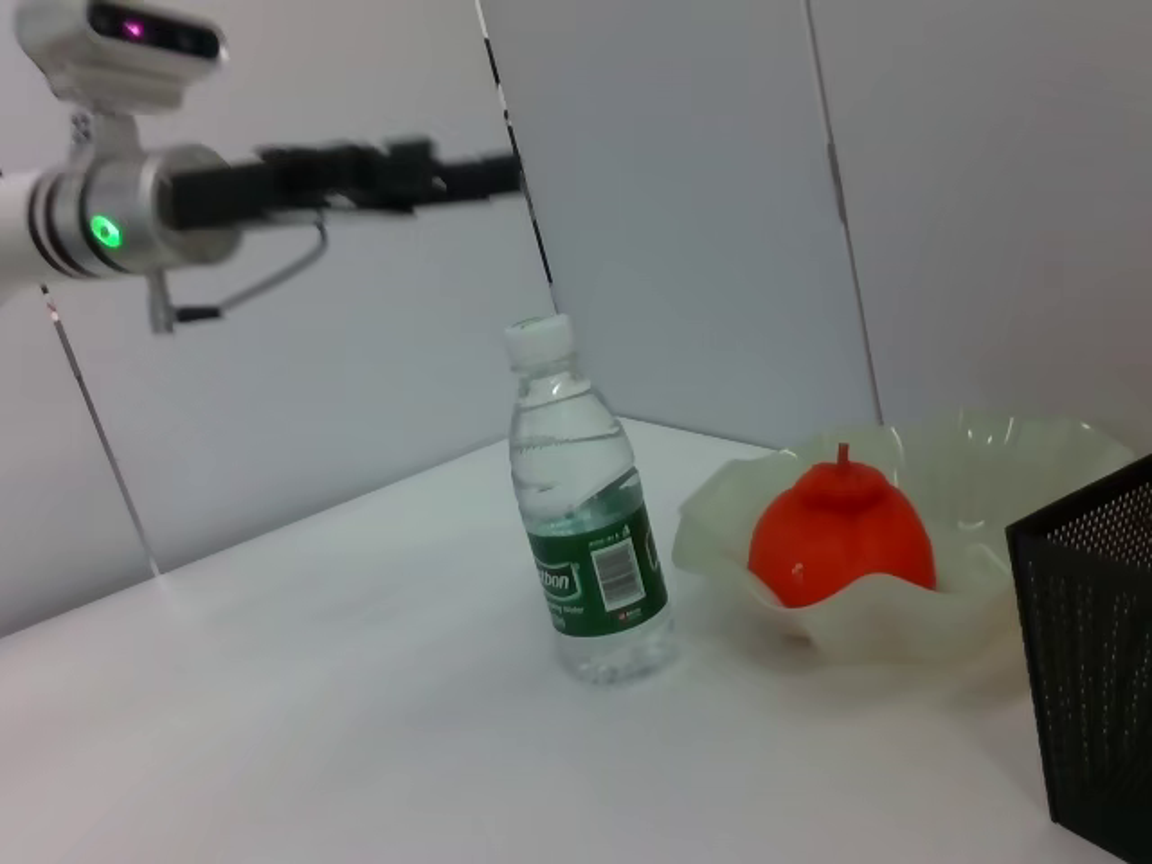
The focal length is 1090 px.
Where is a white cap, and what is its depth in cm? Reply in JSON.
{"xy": [537, 341], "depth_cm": 49.6}
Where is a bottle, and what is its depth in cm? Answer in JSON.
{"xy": [573, 459], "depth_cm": 50.5}
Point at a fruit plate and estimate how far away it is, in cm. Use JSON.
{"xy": [974, 468], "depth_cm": 59.2}
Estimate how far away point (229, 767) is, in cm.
55.5
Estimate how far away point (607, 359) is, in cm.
97.6
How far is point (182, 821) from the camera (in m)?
0.516
